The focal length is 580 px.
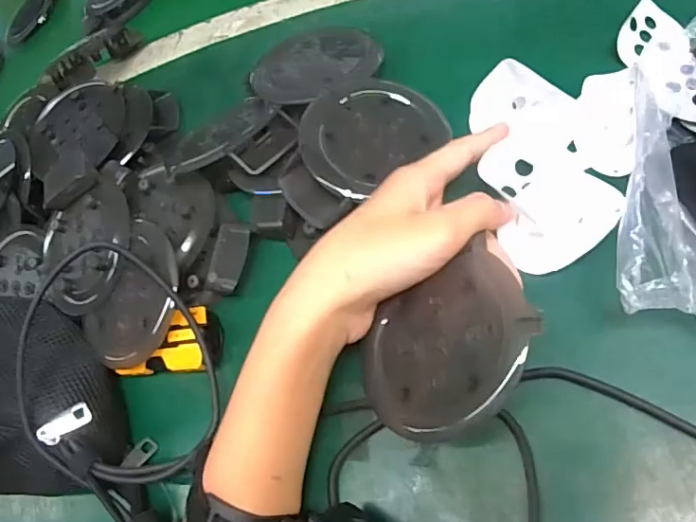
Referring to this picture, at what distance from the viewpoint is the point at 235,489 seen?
0.809 feet

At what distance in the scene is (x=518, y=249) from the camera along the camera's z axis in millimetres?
302

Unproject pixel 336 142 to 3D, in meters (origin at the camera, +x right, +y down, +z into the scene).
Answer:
(-0.008, -0.068, 0.335)

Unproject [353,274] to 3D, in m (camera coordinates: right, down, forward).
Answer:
(0.002, 0.006, 0.249)

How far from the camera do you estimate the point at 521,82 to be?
33.2 cm

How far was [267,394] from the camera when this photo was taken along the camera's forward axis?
24.8 cm

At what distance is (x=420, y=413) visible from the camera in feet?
0.83

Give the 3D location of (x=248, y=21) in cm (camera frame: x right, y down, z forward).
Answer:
(-9.0, -20.1, 45.7)

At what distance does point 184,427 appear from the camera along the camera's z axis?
0.35 meters

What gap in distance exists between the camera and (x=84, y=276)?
358mm

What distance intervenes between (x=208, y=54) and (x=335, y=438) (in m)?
0.33

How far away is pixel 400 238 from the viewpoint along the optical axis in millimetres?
251

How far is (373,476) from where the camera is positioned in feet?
0.95
